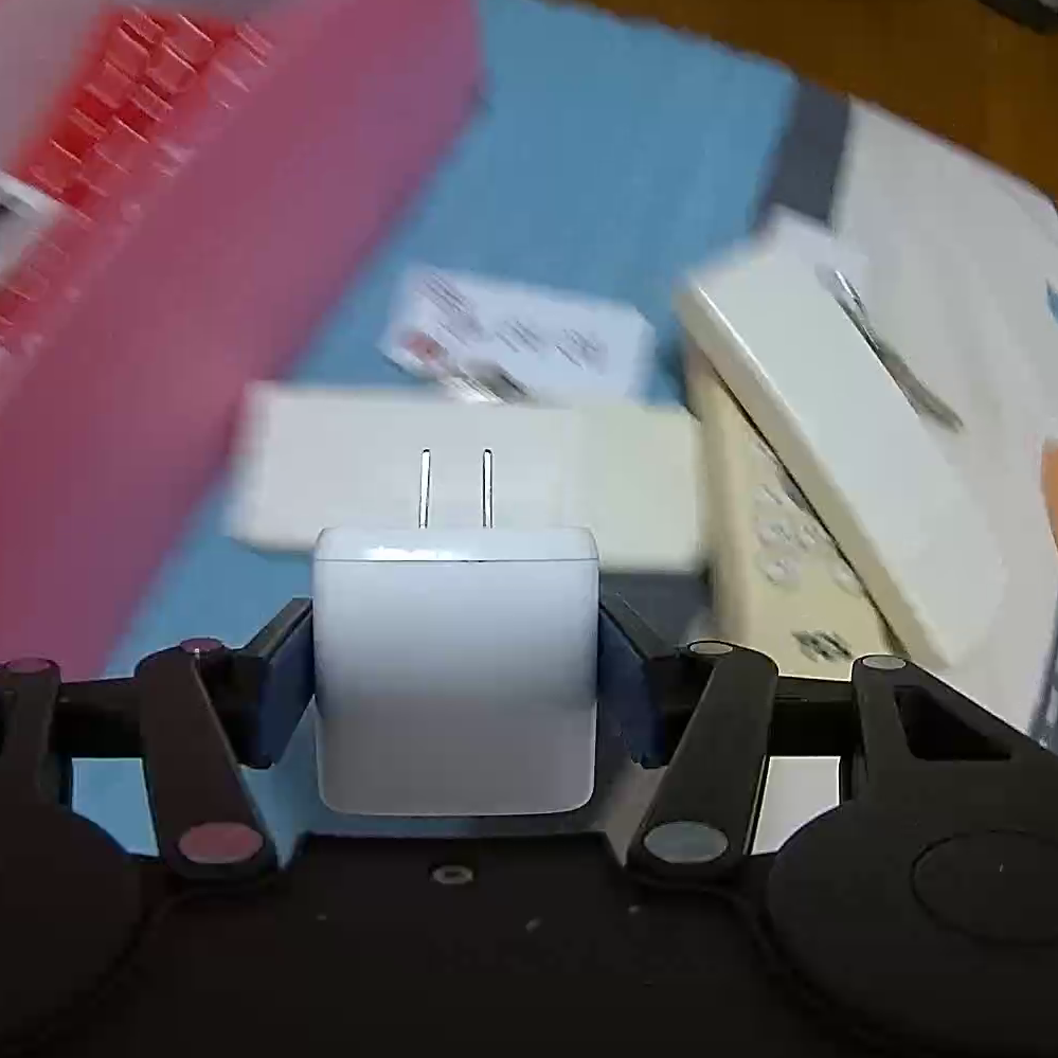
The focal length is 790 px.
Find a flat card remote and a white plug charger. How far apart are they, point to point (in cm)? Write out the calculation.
Flat card remote: pixel (526, 332), depth: about 25.7 cm
White plug charger: pixel (453, 710), depth: about 12.0 cm
Gap in the image plane: about 8.2 cm
Depth gap = 25.7 - 12.0 = 13.7 cm
Total distance = sqrt(gap in the image plane^2 + depth gap^2) = sqrt(8.2^2 + 13.7^2) = 16.0 cm
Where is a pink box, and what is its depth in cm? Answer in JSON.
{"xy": [210, 382], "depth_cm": 22.5}
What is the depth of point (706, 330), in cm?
21.9
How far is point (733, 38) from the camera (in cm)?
92.5
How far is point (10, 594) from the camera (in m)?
0.174
